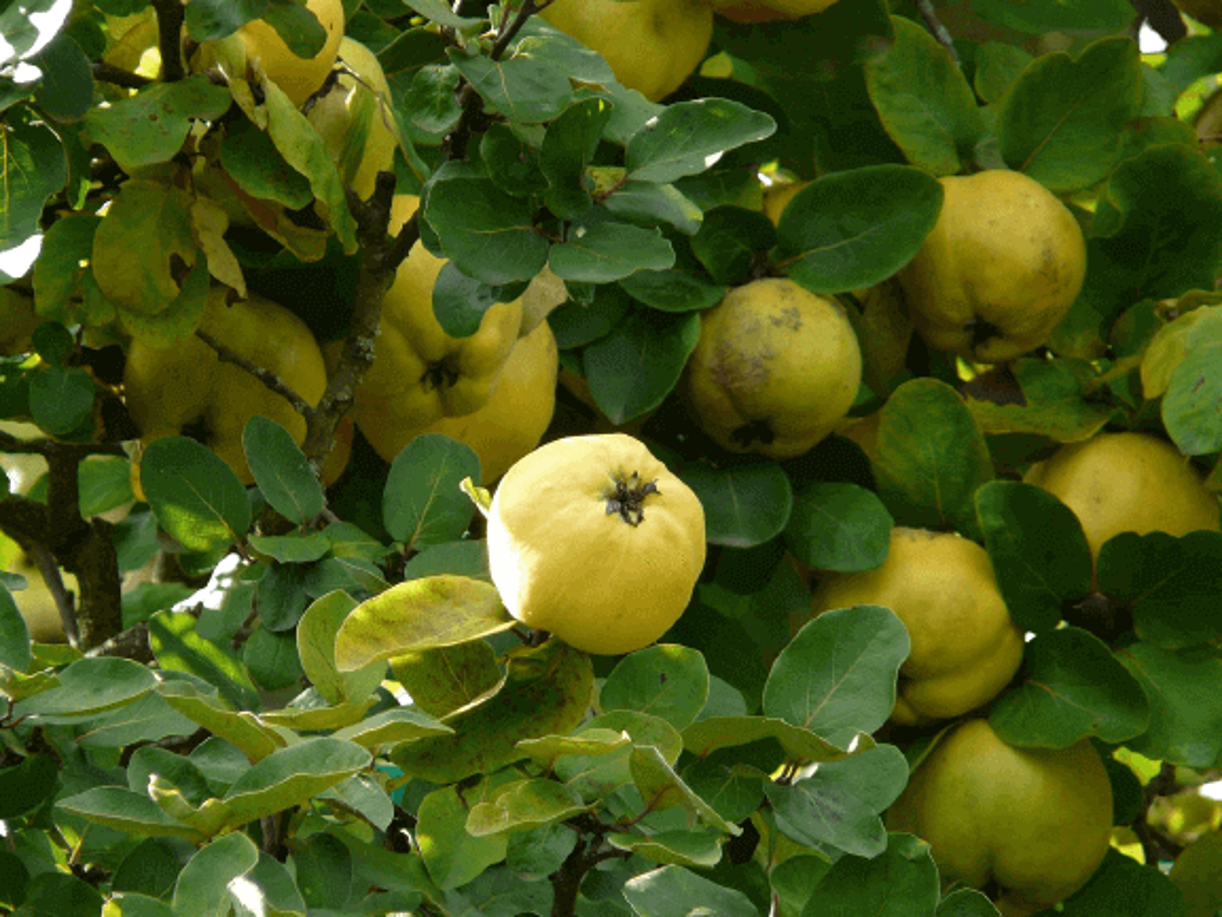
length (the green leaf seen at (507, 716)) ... 70 millimetres
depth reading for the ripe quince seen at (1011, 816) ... 988 millimetres
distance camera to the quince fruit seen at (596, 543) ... 703 millimetres
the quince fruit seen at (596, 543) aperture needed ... 72 millimetres
